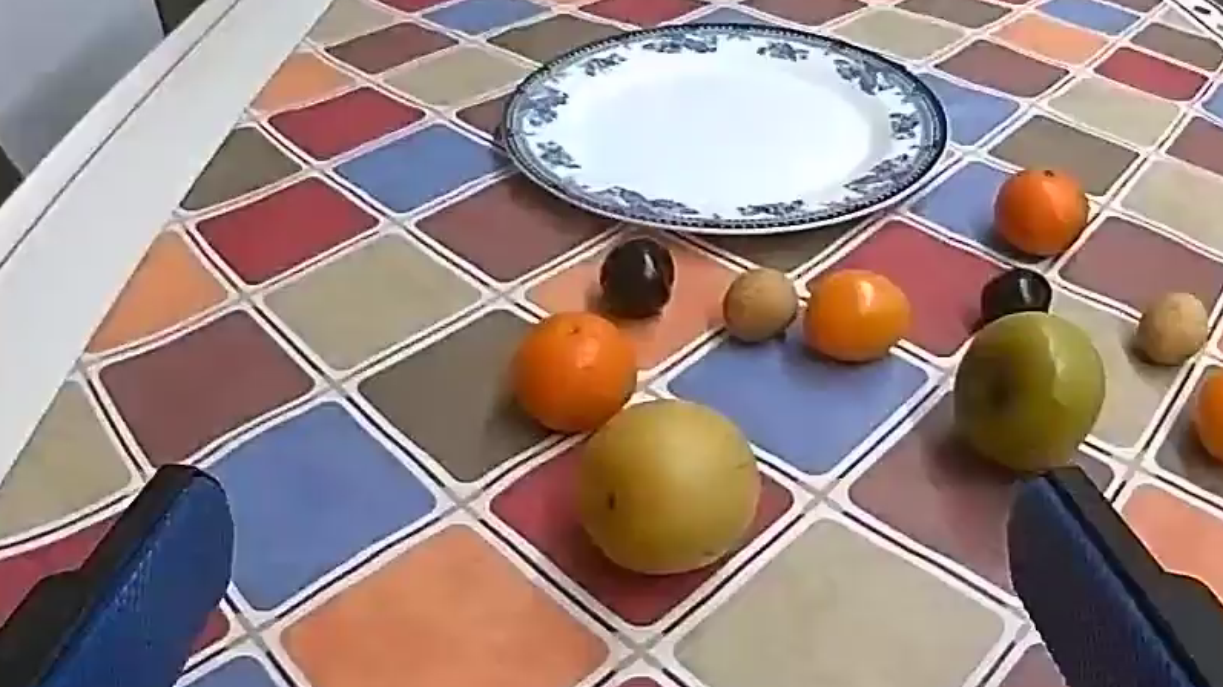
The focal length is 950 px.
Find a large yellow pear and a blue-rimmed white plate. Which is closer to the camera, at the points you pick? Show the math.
Large yellow pear: at (669, 476), depth ≈ 23.2 cm
Blue-rimmed white plate: at (711, 129), depth ≈ 46.8 cm
Compare the depths: 23.2 < 46.8
Closer: large yellow pear
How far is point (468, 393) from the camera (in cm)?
31.7
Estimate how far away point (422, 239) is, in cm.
39.8
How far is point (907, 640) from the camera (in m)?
0.23
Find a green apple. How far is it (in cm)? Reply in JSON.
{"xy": [1027, 385], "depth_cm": 25.3}
